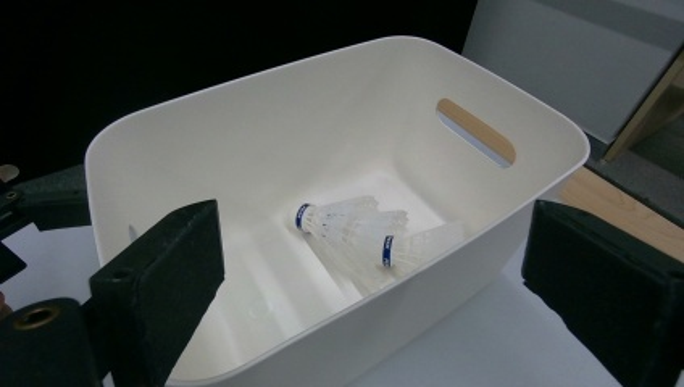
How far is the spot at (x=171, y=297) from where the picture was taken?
About 67 mm.

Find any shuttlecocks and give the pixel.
(x=355, y=233)

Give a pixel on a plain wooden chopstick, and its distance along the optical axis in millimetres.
This photo doesn't show any plain wooden chopstick.

